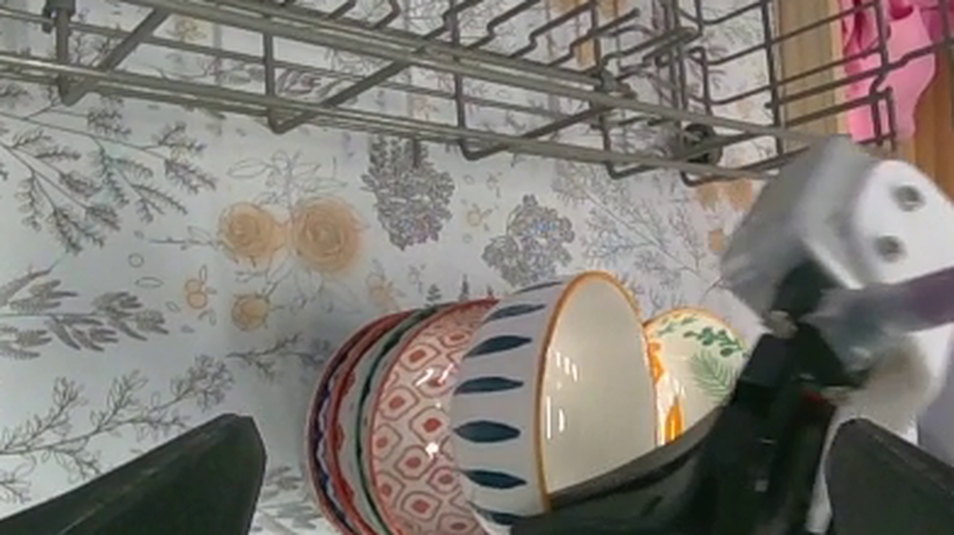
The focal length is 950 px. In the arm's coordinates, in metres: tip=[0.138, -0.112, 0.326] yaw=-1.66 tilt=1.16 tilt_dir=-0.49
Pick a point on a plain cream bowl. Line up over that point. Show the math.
Plain cream bowl: at (587, 397)
Going straight down, the gripper lands at: (26, 426)
Offset right in the image ≈ 0.173 m
Offset up in the image ≈ 0.012 m
Image right, in the arm's axes = (cos(yaw), sin(yaw)) = (cos(-1.66), sin(-1.66)) = (-0.089, -0.996)
Image up, in the arm's axes = (-sin(yaw), cos(yaw)) = (0.996, -0.089)
Move = offset right × image right + offset up × image up = 0.173 × (-0.089, -0.996) + 0.012 × (0.996, -0.089) = (-0.003, -0.173) m
Target = tip + move = (0.138, -0.112) + (-0.003, -0.173) = (0.135, -0.285) m
Length of the move = √((-0.003)² + (-0.173)²) = 0.173 m
Lined up to begin with (within 0.02 m)? 0.173 ≥ 0.02, so no
